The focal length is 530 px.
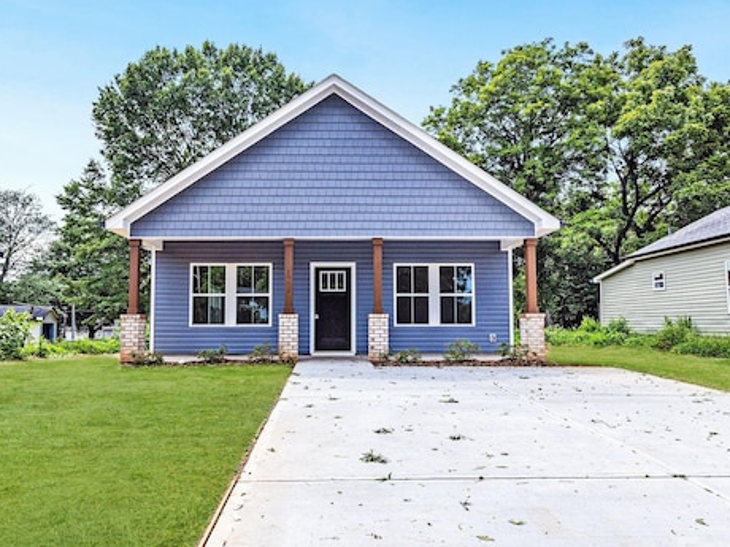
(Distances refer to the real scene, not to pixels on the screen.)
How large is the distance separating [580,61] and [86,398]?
2694 cm

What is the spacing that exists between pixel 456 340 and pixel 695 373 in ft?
15.6

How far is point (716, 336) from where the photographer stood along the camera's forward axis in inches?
601

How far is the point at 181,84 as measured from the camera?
86.3 ft

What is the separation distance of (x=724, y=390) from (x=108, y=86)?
28.3m

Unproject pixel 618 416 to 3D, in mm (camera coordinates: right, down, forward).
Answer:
(2754, 1567, 5890)

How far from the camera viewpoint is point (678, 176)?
24419 millimetres

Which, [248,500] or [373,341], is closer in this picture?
[248,500]

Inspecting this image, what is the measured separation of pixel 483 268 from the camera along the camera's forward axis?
13136 millimetres

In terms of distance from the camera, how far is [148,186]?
89.9 feet

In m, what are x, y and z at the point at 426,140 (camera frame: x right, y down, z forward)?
(1.34, -2.97, 11.97)

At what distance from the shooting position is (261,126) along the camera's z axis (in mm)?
11730

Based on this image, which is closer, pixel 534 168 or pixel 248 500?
pixel 248 500

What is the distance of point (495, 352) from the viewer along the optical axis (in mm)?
12508

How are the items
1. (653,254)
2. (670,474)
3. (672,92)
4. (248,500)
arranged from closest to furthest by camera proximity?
1. (248,500)
2. (670,474)
3. (653,254)
4. (672,92)

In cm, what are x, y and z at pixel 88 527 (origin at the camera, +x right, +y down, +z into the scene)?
(-140, 128, 253)

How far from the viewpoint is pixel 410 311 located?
42.2ft

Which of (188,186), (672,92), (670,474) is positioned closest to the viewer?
(670,474)

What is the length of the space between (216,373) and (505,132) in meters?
21.4

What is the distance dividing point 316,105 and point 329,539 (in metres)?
11.0

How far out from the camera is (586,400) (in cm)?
692

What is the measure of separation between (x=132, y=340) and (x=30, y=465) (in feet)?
25.1

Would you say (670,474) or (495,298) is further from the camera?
(495,298)
